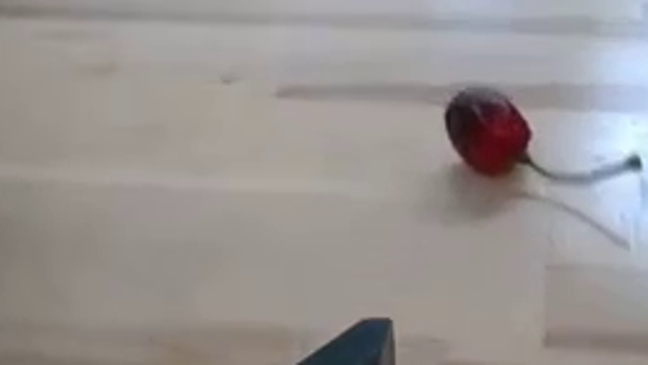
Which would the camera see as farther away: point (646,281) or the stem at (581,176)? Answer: The stem at (581,176).
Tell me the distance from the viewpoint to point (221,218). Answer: Around 22.3 centimetres.
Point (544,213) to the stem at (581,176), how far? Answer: Around 1.9 centimetres.
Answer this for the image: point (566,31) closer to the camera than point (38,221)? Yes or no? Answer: No.
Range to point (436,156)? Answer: Around 23.1 centimetres.
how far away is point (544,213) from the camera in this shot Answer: Around 20.6 centimetres.
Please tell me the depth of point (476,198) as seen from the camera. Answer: Around 21.4 centimetres.
